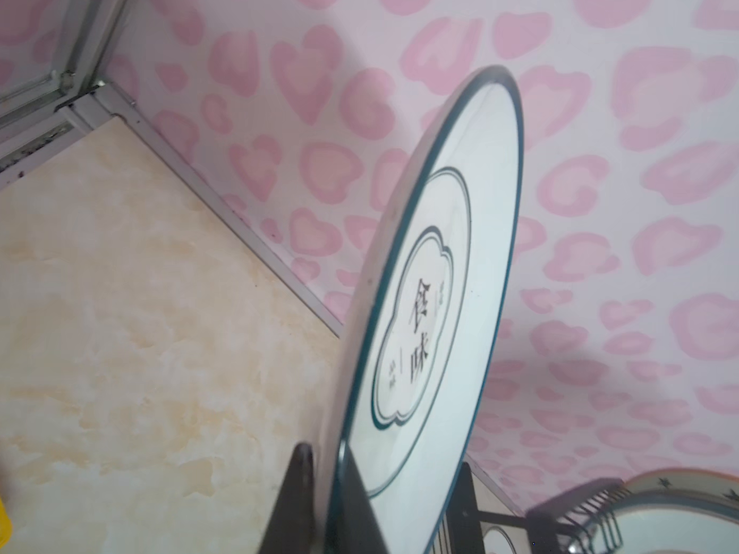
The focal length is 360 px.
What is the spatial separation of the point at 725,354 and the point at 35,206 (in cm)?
69.5

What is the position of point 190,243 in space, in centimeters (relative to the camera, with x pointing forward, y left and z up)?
(36.2, 19.5, 3.4)

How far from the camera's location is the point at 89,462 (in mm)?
249

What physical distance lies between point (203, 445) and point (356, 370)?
0.318 metres

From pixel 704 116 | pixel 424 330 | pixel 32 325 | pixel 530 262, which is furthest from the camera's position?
pixel 530 262

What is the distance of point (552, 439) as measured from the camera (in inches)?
25.01

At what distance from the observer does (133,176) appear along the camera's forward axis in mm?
330

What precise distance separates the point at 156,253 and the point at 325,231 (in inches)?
7.56

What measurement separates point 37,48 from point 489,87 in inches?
16.04

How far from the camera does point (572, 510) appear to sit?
28.3cm

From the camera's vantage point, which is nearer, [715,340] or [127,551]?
[127,551]

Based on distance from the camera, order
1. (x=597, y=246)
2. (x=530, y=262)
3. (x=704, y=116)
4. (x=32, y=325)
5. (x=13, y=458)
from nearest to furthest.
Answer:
(x=13, y=458)
(x=32, y=325)
(x=704, y=116)
(x=597, y=246)
(x=530, y=262)

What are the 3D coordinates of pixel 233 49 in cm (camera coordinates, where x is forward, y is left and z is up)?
(31.1, 12.8, 20.0)

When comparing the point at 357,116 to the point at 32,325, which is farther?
the point at 357,116

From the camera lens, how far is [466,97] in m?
0.111

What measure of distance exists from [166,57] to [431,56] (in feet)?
0.851

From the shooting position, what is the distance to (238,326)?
1.258 feet

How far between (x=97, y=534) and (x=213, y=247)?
25.3cm

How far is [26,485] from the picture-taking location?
217 mm

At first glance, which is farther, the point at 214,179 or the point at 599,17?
the point at 214,179

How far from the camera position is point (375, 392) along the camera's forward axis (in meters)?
0.128

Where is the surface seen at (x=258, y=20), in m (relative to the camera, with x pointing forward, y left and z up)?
(0.291, 0.097, 0.210)

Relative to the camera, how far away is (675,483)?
0.338 metres
